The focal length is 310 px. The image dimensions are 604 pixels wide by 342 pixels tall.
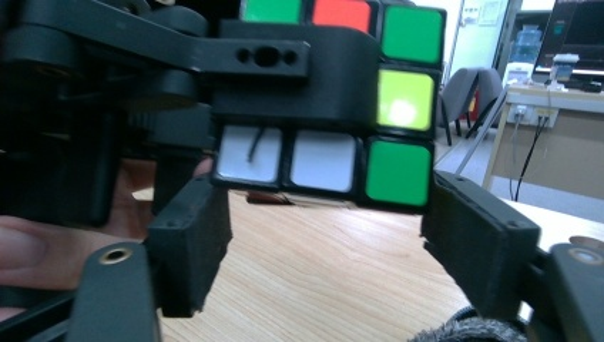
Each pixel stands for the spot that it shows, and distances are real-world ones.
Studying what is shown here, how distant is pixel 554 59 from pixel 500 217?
5.969 ft

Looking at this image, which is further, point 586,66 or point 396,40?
point 586,66

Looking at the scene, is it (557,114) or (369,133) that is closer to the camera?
(369,133)

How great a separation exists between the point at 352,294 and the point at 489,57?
4362 millimetres

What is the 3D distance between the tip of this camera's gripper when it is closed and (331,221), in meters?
0.303

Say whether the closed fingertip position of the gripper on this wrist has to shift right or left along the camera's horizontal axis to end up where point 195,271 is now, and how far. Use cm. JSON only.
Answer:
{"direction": "left", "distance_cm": 3.6}

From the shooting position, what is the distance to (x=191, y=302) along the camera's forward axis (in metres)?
0.079

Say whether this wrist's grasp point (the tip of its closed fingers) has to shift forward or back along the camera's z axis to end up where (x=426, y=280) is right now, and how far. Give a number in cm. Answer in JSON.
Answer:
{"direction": "forward", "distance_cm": 19.5}

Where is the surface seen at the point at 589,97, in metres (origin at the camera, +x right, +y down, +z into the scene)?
(1.127, -0.286, 1.205)

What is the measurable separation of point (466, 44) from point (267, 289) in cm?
440.9

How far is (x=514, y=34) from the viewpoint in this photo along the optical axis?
3.591m

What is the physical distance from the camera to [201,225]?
0.278 ft

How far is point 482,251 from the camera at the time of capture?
82 millimetres

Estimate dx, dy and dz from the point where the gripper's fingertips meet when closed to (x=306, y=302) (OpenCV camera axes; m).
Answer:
(-0.004, 0.111, 0.162)

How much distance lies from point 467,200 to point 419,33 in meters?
0.049

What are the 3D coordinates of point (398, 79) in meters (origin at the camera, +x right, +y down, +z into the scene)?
(0.023, -0.022, 0.074)

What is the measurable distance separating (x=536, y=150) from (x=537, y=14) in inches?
122.74

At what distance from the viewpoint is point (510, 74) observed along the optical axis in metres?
3.683

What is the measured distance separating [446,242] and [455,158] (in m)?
2.829

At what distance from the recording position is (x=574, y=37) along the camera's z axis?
4.799 feet

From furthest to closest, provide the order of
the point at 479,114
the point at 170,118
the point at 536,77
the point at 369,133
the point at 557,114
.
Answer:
the point at 479,114
the point at 536,77
the point at 557,114
the point at 170,118
the point at 369,133

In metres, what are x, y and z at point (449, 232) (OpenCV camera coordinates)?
(0.046, 0.019, 0.096)

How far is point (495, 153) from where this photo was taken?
1.456 m

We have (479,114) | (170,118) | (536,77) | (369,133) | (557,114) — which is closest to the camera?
(369,133)

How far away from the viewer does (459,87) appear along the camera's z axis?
3.041m

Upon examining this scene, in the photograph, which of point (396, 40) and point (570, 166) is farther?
point (570, 166)

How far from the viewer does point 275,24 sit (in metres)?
0.056
